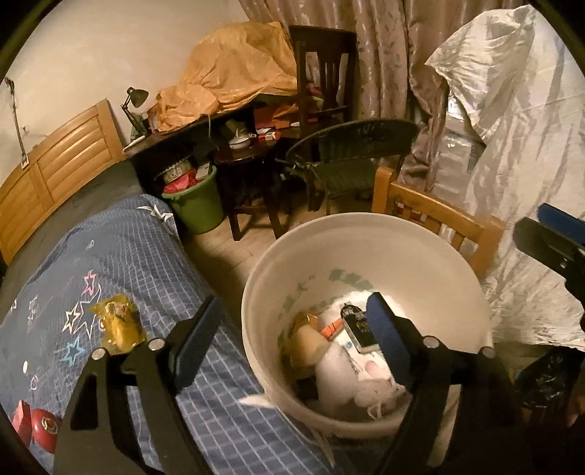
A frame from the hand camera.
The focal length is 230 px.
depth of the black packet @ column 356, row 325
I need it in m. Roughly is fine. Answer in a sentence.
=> It's 0.29 m away.
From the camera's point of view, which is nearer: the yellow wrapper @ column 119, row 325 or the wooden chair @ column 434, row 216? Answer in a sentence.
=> The yellow wrapper is in front.
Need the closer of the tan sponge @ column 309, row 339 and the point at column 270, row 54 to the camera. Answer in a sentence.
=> The tan sponge @ column 309, row 339 sits closer.
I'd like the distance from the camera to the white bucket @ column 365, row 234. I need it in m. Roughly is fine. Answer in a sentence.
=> The white bucket @ column 365, row 234 sits about 0.30 m away.
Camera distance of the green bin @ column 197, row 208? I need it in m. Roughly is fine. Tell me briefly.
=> Around 1.10 m.
